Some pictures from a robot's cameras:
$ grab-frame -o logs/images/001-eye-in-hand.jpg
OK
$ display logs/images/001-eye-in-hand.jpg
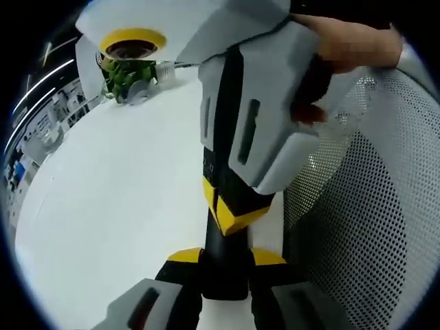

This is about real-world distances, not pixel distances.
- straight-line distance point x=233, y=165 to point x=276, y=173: 22mm.
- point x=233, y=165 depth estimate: 66mm.
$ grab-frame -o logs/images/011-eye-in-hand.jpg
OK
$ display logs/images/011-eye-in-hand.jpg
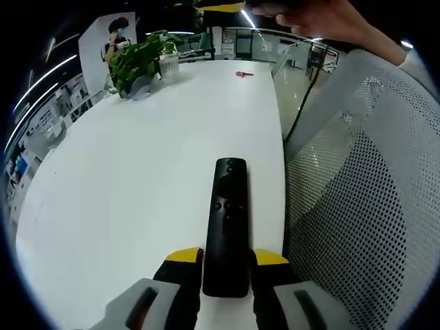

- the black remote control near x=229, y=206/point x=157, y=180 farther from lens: Point x=157, y=180.
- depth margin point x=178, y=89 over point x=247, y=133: 188mm.
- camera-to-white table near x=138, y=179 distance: 182mm.
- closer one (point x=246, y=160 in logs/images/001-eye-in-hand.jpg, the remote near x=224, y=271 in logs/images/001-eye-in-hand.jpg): Point x=246, y=160 in logs/images/001-eye-in-hand.jpg.
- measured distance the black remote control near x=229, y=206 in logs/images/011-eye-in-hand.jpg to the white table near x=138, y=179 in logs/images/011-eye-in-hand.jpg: 146mm.
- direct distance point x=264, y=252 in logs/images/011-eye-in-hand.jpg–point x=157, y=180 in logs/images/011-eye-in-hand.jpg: 158mm.
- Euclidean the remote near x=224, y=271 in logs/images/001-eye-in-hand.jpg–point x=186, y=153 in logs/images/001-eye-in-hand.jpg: 176mm.
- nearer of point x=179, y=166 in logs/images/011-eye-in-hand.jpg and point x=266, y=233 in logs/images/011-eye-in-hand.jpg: Point x=266, y=233 in logs/images/011-eye-in-hand.jpg.
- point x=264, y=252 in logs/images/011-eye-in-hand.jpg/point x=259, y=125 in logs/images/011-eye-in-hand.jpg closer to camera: Point x=264, y=252 in logs/images/011-eye-in-hand.jpg.
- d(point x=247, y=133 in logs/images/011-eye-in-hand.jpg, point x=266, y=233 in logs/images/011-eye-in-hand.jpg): 170mm.
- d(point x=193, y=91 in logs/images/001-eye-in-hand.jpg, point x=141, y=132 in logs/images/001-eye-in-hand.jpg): 277mm.
